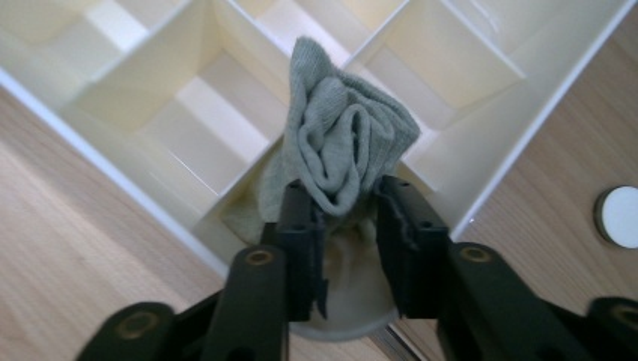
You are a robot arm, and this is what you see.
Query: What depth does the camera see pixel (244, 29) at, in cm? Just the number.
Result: 12.9
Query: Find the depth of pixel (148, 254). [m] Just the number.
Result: 0.151
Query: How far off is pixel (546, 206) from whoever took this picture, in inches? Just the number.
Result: 7.2
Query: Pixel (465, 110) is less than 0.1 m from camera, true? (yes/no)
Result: no
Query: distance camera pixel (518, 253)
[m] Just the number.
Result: 0.178
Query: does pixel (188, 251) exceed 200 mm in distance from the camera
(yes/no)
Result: no
